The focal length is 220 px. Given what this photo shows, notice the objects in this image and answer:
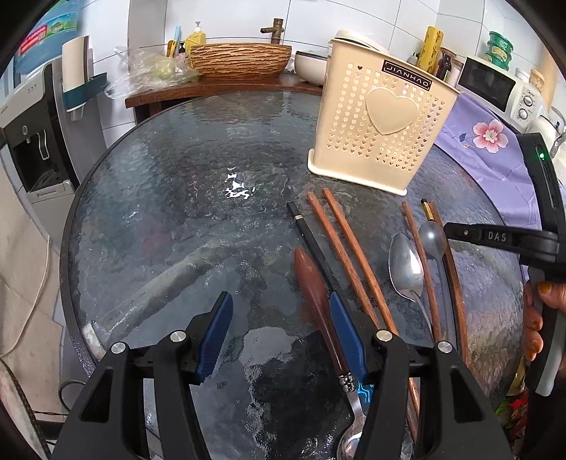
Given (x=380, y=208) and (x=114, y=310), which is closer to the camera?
(x=114, y=310)

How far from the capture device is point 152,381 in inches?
3.76

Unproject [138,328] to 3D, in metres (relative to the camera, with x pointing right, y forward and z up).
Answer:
(-0.098, 0.115, -0.061)

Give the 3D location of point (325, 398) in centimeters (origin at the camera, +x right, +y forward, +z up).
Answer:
(2.6, 10.4, -9.8)

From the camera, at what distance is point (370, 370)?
0.06 metres

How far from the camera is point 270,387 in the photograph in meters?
0.11

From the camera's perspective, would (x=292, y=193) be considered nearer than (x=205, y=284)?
No

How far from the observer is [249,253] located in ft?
0.54

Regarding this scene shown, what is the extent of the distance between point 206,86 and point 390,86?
60.9 cm

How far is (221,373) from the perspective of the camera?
0.355 feet

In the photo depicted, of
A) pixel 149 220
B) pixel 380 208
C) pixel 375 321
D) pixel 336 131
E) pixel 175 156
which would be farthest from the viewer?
pixel 175 156

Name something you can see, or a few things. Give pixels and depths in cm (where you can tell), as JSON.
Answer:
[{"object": "metal spoon", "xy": [405, 268], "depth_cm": 15.3}, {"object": "black chopstick", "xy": [311, 241], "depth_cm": 17.8}, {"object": "cream utensil holder", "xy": [382, 124], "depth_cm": 18.0}, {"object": "glass table", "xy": [159, 212]}, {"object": "wooden-handled spoon", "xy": [311, 280], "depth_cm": 14.2}]

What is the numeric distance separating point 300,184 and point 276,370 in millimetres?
181

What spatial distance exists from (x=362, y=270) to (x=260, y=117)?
32.7 cm

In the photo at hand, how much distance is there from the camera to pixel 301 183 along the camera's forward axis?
230 mm

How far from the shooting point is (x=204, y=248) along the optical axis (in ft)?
0.53

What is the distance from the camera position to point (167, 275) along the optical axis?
0.471 feet

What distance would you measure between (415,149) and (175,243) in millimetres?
259
